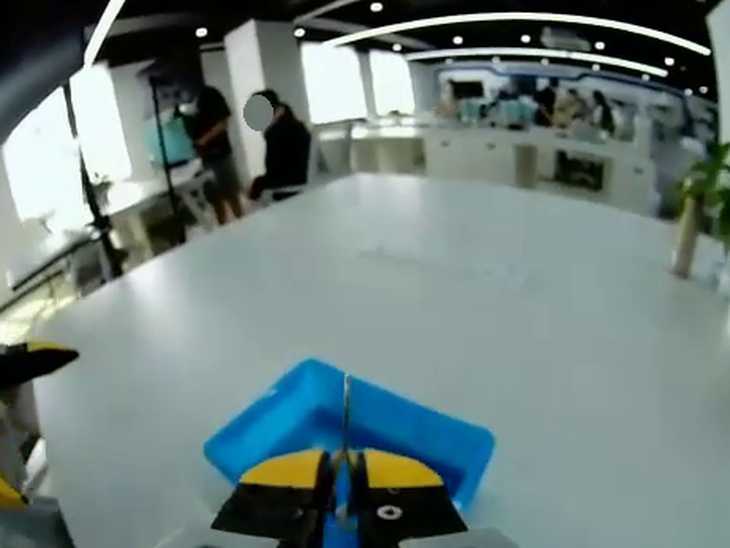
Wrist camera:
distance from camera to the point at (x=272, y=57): 3.092 m
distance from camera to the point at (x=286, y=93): 3.400 m
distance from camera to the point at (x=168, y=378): 0.332 m
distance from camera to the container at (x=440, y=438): 0.214 m
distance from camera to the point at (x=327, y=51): 4.353 m
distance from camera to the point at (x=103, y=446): 0.234 m
